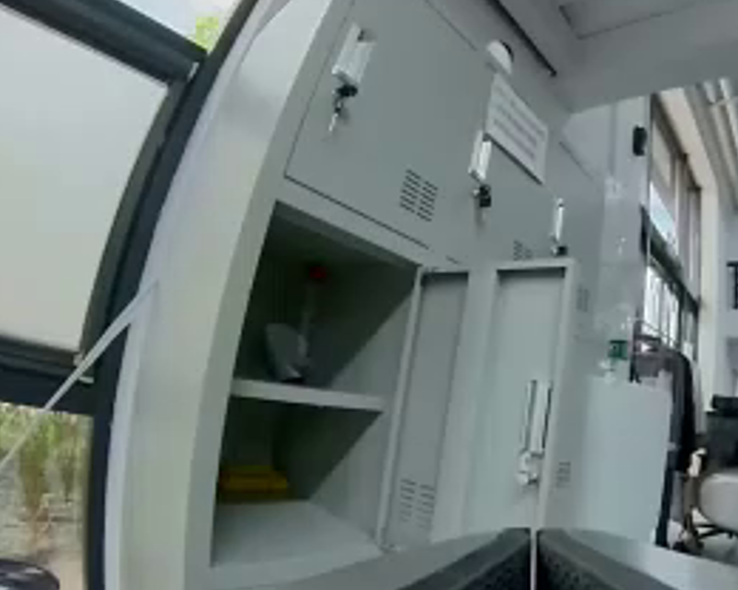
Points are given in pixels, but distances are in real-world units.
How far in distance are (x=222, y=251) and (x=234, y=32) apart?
3.119 feet

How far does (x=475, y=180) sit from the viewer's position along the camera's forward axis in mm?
734

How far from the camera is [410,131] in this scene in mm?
646

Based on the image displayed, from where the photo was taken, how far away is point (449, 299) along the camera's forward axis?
607 mm

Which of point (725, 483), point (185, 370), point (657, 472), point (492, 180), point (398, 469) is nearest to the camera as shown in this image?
point (725, 483)

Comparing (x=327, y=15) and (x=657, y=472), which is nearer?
(x=327, y=15)

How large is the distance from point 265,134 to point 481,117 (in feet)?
1.349

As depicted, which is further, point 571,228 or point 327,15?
point 571,228

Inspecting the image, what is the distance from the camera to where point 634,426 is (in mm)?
1037

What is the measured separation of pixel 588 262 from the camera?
100.2 cm

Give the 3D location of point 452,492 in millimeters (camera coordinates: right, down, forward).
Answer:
(94, 249, 502)

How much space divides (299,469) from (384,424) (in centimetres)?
25.4

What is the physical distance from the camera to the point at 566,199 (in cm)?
94.0

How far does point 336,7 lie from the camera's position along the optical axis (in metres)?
0.566

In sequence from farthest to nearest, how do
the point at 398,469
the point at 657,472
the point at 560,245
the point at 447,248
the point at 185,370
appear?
the point at 657,472
the point at 560,245
the point at 447,248
the point at 398,469
the point at 185,370

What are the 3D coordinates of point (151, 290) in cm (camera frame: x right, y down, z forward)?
(-40.0, -1.0, 80.9)

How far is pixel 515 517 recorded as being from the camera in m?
0.437

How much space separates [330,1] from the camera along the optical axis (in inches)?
22.13

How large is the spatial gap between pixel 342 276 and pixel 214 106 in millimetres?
596

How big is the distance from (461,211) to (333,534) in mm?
550

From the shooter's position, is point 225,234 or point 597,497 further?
point 597,497

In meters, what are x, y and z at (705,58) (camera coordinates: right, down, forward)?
(1.263, -1.016, 1.253)

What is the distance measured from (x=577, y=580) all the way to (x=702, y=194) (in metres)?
6.890
